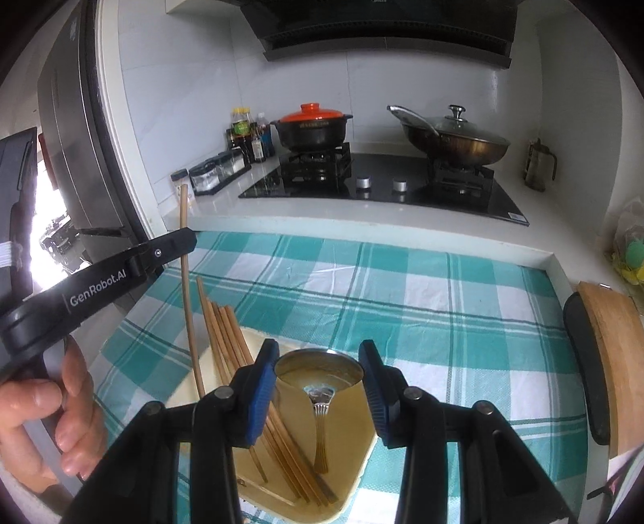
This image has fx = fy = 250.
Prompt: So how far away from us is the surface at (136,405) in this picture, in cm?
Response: Approx. 25.5 cm

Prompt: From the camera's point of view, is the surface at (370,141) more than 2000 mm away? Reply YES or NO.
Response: NO

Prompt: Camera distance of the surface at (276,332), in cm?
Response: Approx. 36.1 cm

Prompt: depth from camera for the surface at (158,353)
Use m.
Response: Approx. 0.335 m

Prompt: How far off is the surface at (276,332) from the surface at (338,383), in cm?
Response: Approx. 27.3 cm

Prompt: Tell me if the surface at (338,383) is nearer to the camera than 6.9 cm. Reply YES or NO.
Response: NO

